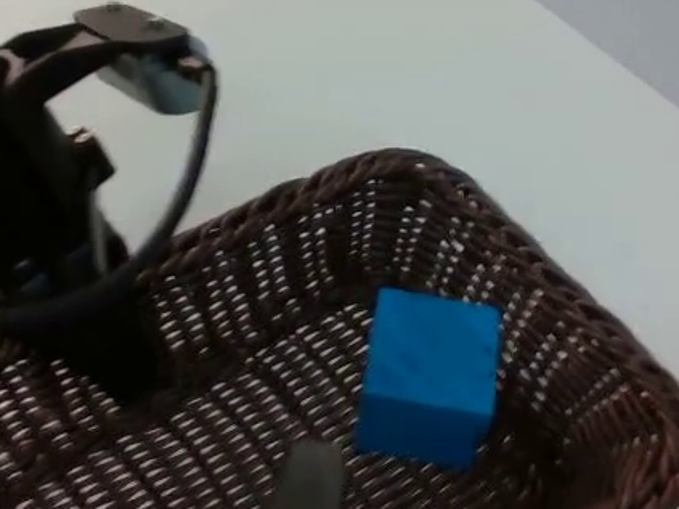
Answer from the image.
farther from camera: the point at (384, 199) than the point at (503, 93)? (yes/no)
no
What's the distance to the point at (313, 225) from the camera position? A rough figure will do. Say it as you would aloud.
fifty centimetres
Measure the point at (313, 225) to the point at (658, 344), straight line. A rough figure will do. Say it as you would aloud.
twenty-four centimetres
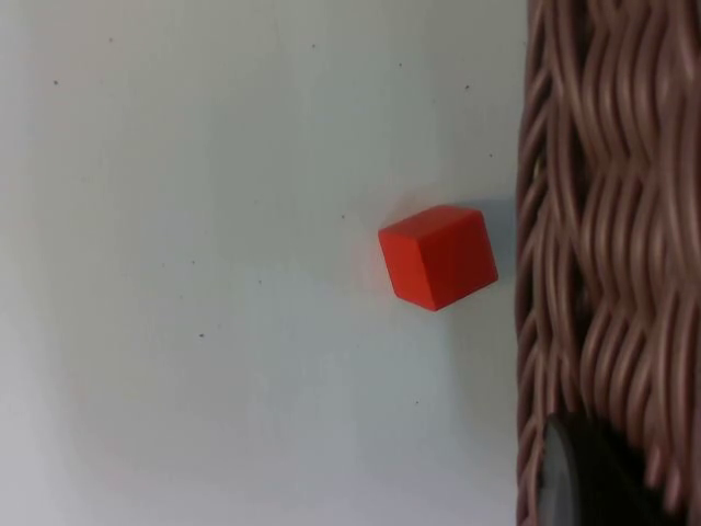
farther from camera: the point at (204, 258) than the point at (482, 487)? (yes/no)
no
What's the distance to the small red cube at (438, 258) from the camera position? A rough figure will do. Say it as you would aloud.
twenty-four centimetres
Measure the small red cube at (438, 258) to the point at (81, 407), straight line. A rough figure will do. Say it as you would aloud.
thirteen centimetres
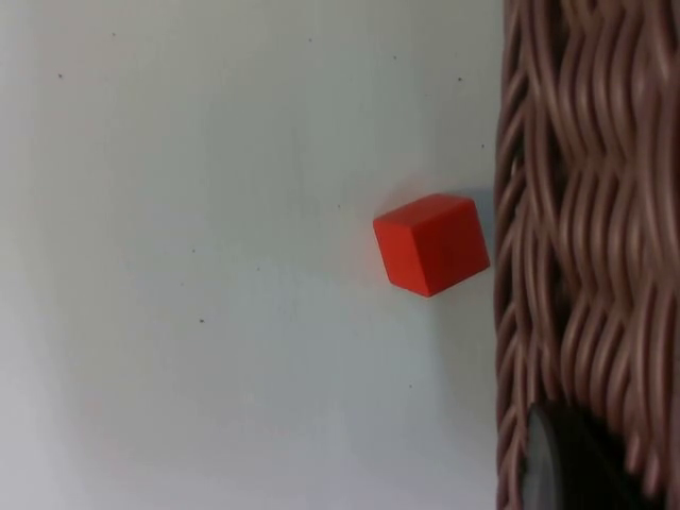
farther from camera: the white table at (213, 265) than the point at (465, 108)? (yes/no)
no
What's the distance to the small red block at (430, 244) from the camera position? A rough figure will do. Say it as you would aloud.
twenty-four centimetres
Measure the white table at (213, 265) to the small red block at (430, 244), straight line. A rough figure will do. Say it as you would aloud.
eight centimetres
